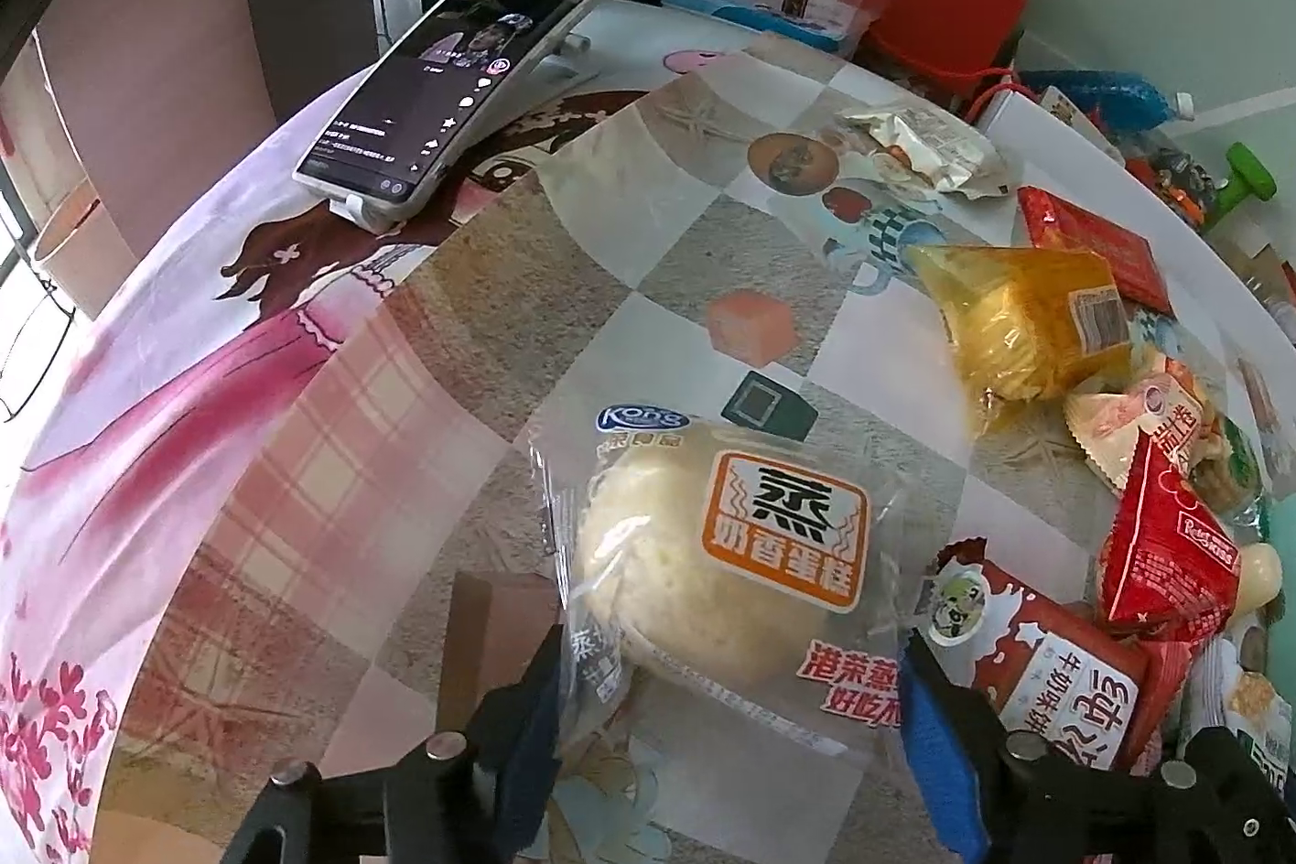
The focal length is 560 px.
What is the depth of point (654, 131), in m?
0.184
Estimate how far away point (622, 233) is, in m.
0.171
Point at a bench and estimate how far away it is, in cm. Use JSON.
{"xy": [367, 449], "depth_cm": 10.9}
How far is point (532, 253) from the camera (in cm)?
14.5
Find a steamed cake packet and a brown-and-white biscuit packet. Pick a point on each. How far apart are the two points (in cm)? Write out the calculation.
Steamed cake packet: at (724, 559), depth ~ 9.3 cm
Brown-and-white biscuit packet: at (1053, 678), depth ~ 11.0 cm
Difference in the image plane ~ 8.3 cm
Depth difference = 11.0 - 9.3 = 1.7 cm
Distance = sqrt(difference in the image plane**2 + depth difference**2) = sqrt(8.3**2 + 1.7**2) = 8.5 cm
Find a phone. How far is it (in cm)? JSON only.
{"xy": [468, 65], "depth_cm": 15.7}
